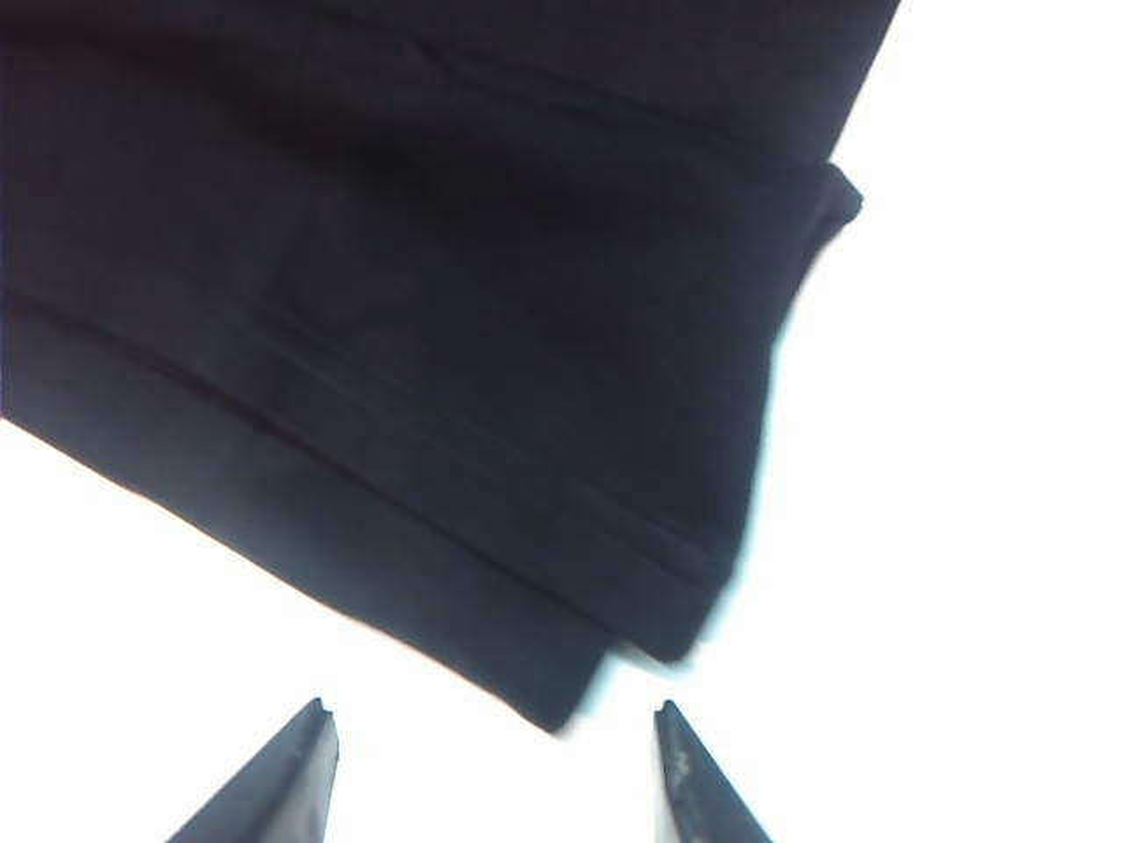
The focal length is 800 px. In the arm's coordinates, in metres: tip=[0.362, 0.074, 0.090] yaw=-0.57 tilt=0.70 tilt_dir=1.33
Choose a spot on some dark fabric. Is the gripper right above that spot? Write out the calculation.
Dark fabric: at (418, 315)
Spot straight below the gripper: (606, 649)
Gap right in the image ≈ -0.041 m
Gap up in the image ≈ 0.065 m
Image right, in the arm's axes = (cos(yaw), sin(yaw)) = (cos(-0.57), sin(-0.57)) = (0.842, -0.540)
Image up, in the arm's axes = (-sin(yaw), cos(yaw)) = (0.540, 0.842)
Move = gap right * image right + gap up * image up = -0.041 * (0.842, -0.540) + 0.065 * (0.540, 0.842) = (0.001, 0.077) m
New position = tip + move = (0.362, 0.074) + (0.001, 0.077) = (0.363, 0.151) m
Distance to move = sqrt(0.001^2 + 0.077^2) = 0.077 m
Lined up (within 0.02 m)? 0.077 >= 0.02, so no
